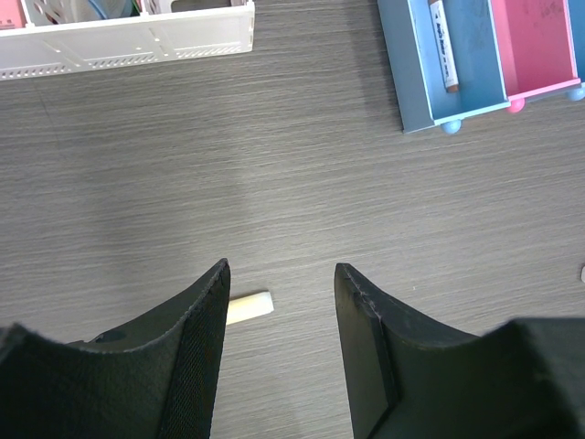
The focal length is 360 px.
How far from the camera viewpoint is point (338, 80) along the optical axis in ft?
1.24

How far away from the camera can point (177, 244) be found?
37.5cm

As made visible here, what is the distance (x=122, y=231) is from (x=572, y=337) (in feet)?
1.27

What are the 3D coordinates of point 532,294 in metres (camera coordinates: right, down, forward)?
(0.296, 0.090, 0.440)

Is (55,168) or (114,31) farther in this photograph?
(55,168)

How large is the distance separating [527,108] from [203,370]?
0.47m

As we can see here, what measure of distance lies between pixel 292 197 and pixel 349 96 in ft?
0.40

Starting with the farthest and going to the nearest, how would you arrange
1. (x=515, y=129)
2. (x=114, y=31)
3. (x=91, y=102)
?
(x=515, y=129) → (x=91, y=102) → (x=114, y=31)

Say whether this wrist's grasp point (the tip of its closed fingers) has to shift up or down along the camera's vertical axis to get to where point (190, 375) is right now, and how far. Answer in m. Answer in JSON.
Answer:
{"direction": "down", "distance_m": 0.017}

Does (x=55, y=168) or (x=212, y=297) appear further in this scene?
(x=55, y=168)

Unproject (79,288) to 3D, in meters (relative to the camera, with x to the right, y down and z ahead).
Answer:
(-0.220, 0.069, 0.366)

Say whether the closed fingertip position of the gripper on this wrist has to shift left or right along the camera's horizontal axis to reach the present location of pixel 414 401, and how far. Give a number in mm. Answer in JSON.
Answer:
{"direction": "right", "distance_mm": 25}

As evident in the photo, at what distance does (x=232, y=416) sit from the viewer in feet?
1.33

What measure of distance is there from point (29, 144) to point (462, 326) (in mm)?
511

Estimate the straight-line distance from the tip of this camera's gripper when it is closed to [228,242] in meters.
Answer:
0.24

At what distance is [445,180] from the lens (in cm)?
40.8

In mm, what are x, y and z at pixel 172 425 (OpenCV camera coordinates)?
(-24, 41, 72)

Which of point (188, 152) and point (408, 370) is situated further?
point (188, 152)

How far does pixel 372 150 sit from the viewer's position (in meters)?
0.39

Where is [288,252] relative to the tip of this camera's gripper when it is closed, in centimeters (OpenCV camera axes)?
(-0.2, 1.6, 24.3)

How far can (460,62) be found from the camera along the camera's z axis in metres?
0.37

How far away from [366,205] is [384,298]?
0.30 m

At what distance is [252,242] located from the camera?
15.19 inches

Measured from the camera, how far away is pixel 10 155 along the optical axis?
0.34m

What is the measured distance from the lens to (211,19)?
0.28m

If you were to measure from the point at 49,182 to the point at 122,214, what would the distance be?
74 mm

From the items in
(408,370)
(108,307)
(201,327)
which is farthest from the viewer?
(108,307)
